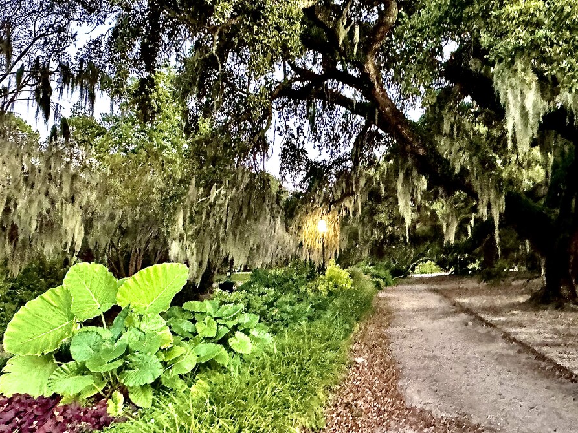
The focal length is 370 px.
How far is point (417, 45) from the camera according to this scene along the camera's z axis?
5921 mm

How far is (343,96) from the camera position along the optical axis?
7.77 m

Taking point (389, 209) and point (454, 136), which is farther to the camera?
point (389, 209)

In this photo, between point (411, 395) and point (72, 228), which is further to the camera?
point (72, 228)

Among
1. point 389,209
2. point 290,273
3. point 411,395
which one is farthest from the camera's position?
point 389,209

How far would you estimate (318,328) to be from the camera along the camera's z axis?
4410 mm

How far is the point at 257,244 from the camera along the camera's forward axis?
27.9ft

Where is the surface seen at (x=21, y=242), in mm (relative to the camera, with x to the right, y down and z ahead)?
(-4506, 442, 6354)

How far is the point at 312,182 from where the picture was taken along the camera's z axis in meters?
9.12

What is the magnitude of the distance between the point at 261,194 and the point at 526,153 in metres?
5.27

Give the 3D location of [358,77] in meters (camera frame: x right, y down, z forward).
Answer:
(1.30, -2.58, 6.83)

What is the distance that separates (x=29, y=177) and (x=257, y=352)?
17.0 feet

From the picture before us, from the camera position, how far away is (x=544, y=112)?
6017 millimetres

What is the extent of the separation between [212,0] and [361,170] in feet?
16.7

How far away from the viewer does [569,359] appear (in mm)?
4502

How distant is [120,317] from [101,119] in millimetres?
5288

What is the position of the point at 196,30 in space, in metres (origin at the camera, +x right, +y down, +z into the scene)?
(-1.42, -2.86, 5.73)

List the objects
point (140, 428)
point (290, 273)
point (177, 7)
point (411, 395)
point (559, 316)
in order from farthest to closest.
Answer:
point (290, 273)
point (559, 316)
point (177, 7)
point (411, 395)
point (140, 428)

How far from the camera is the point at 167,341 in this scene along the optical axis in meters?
2.58

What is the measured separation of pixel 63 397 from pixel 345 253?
638 inches

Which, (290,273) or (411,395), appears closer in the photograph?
(411,395)

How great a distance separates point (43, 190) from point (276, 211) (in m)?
4.92

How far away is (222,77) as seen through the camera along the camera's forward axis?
21.4 feet
